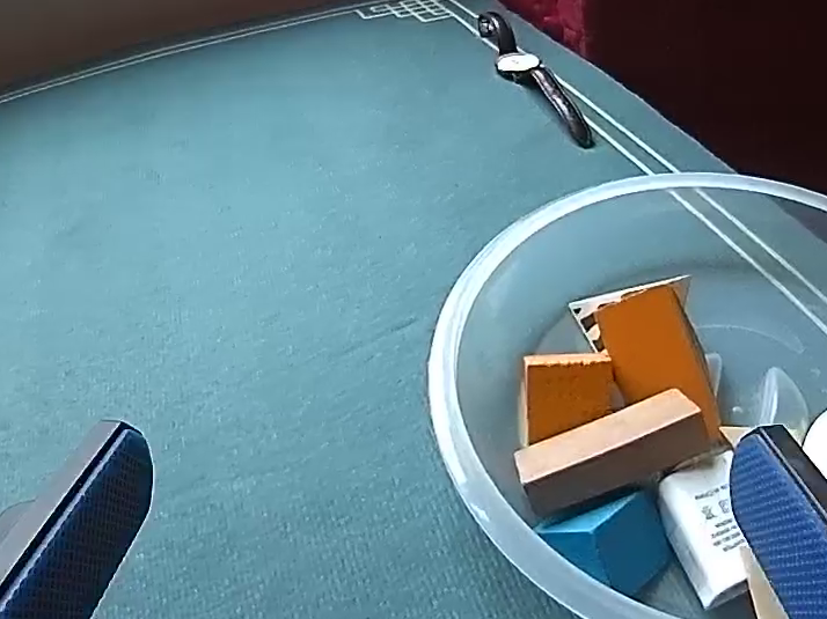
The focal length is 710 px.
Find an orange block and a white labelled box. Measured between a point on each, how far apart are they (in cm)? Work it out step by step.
Orange block: pixel (564, 393), depth ≈ 23.5 cm
White labelled box: pixel (703, 521), depth ≈ 19.0 cm
Offset in the image plane ≈ 4.8 cm
Depth offset = 23.5 - 19.0 = 4.5 cm
Total distance = √(offset in the image plane² + depth offset²) = √(4.8² + 4.5²) = 6.6 cm
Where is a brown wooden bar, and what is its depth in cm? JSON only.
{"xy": [610, 451], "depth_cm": 20.4}
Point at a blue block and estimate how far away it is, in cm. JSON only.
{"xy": [605, 538], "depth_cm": 19.1}
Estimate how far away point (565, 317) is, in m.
0.30
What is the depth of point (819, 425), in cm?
22.5
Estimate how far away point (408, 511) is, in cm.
22.8
